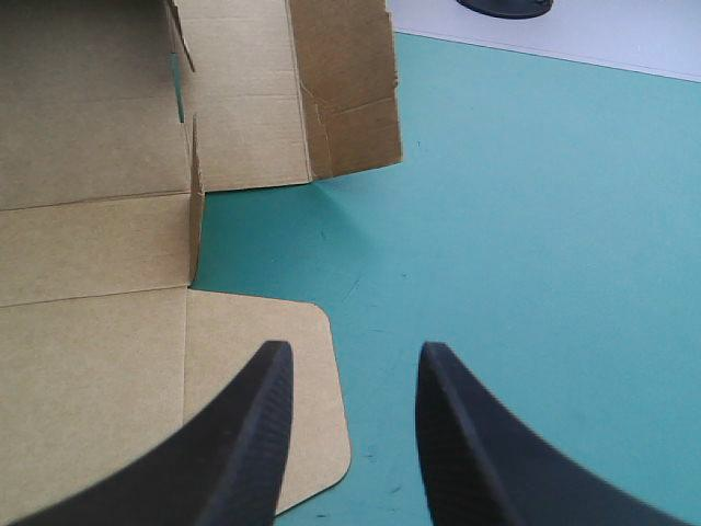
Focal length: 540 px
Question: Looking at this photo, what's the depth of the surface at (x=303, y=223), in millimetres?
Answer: Approx. 452 millimetres.

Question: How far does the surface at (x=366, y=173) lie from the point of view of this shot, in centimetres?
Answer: Approx. 50 centimetres.

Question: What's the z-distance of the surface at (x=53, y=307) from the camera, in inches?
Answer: Approx. 15 inches.

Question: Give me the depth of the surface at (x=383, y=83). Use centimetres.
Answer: Approx. 41 centimetres.

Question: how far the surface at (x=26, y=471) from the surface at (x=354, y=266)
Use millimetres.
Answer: Approx. 244 millimetres.

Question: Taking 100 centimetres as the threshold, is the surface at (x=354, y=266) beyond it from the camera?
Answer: No.

